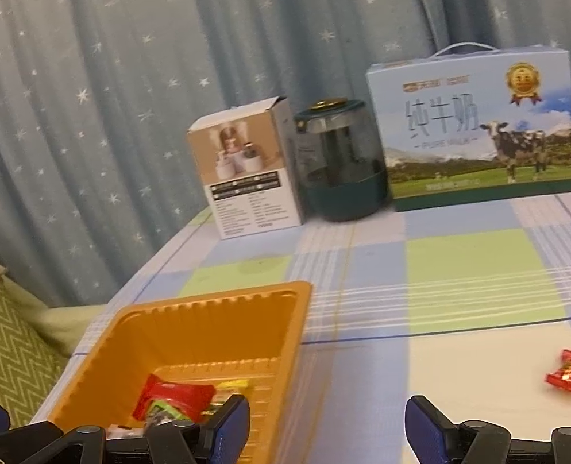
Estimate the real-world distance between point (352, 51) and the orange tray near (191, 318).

About 23.5 inches

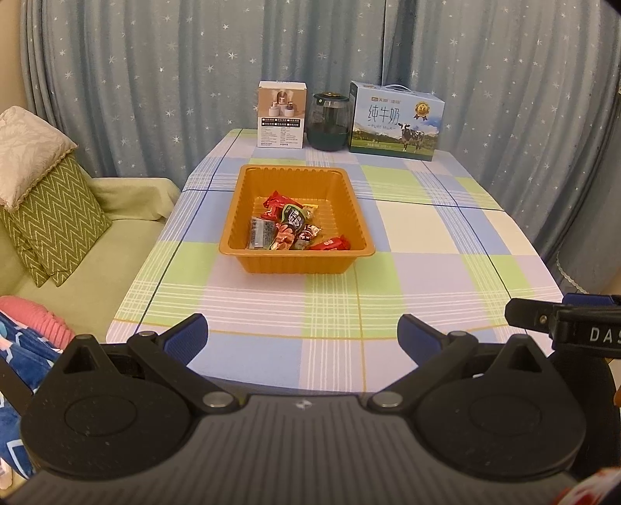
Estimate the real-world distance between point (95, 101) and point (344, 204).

About 45.6 inches

